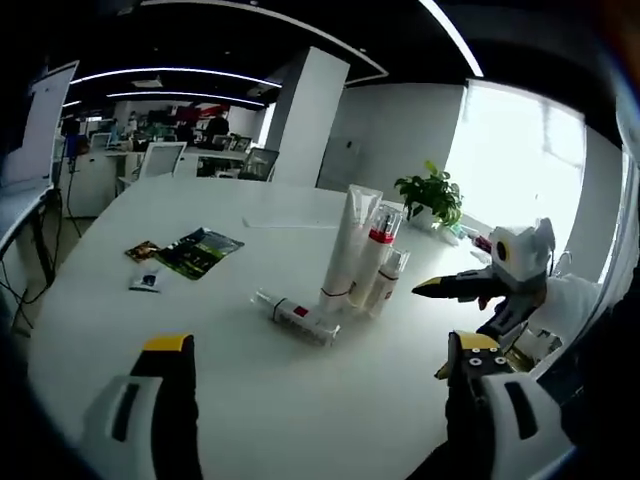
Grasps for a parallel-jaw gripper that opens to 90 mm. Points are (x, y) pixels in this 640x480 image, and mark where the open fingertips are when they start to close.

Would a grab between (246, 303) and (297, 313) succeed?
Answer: No

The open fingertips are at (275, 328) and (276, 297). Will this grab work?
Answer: Yes

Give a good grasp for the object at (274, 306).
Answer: [[257, 324], [283, 296]]

